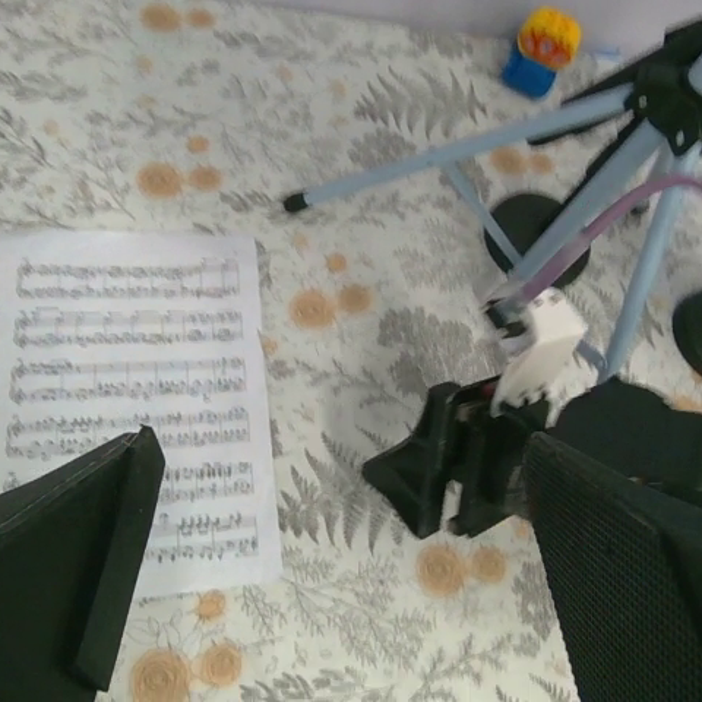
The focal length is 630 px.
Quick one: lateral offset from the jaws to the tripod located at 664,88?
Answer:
18.6 cm to the right
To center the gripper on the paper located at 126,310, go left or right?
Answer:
left
